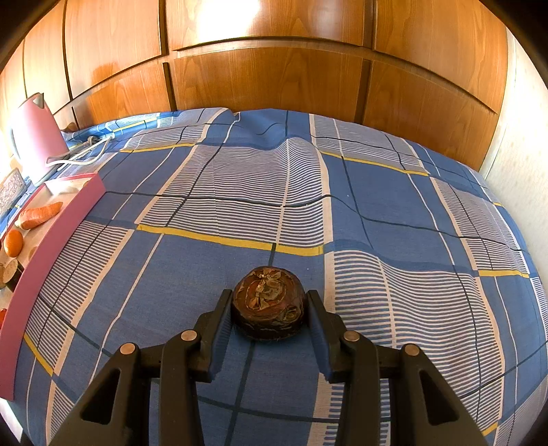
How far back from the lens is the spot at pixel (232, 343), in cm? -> 10.3cm.
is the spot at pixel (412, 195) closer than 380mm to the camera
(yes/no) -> Yes.
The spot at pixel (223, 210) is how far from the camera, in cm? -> 17.8cm.
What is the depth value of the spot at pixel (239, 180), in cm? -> 20.5cm.
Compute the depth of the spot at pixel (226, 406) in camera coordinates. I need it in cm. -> 7.8cm.
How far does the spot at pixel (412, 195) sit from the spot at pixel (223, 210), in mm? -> 205mm.
